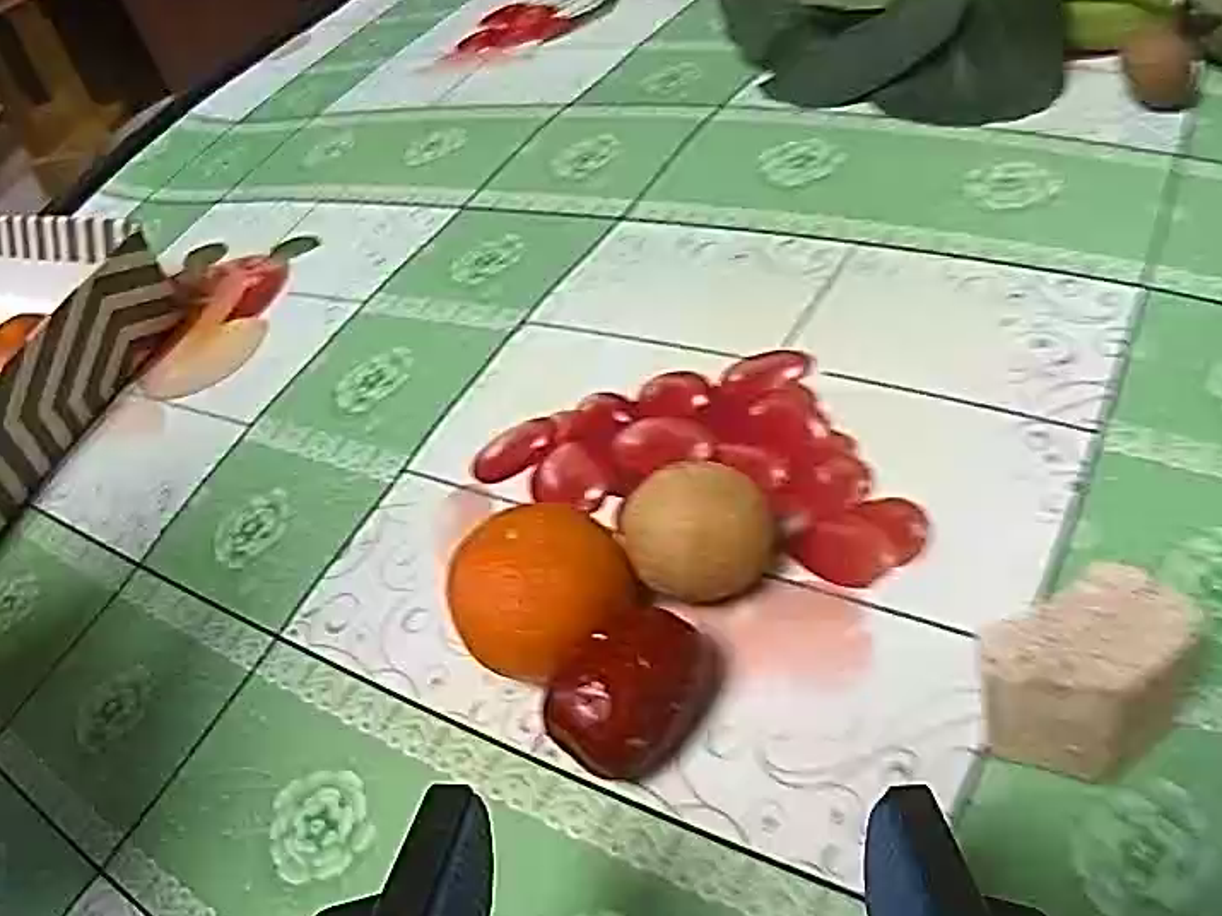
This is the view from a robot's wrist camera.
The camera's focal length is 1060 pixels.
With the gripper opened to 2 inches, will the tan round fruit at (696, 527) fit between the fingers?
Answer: yes
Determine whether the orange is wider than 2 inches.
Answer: no
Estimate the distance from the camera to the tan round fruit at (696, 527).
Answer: Its depth is about 6.6 inches.
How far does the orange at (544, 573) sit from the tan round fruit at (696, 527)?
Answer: roughly 1.0 inches
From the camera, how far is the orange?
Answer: Close to 6.6 inches.
